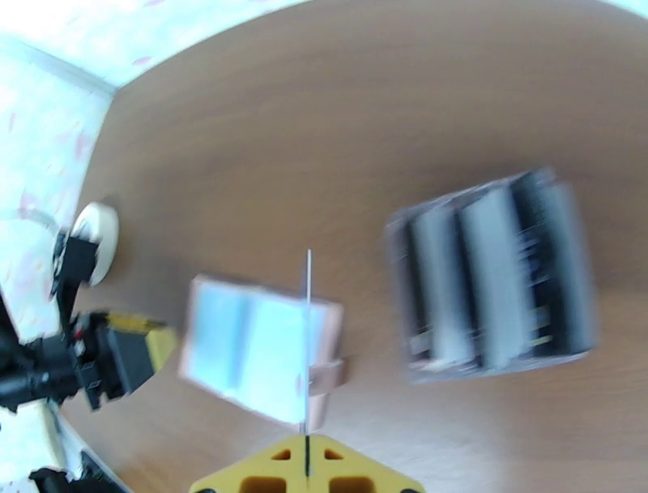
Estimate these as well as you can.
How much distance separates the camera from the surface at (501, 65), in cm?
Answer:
about 22.3 cm
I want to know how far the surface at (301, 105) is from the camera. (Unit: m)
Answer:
about 0.308 m
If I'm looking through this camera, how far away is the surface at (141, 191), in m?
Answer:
about 0.410 m
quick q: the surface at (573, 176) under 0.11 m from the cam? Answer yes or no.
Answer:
no
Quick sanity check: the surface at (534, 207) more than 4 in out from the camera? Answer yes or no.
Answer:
yes
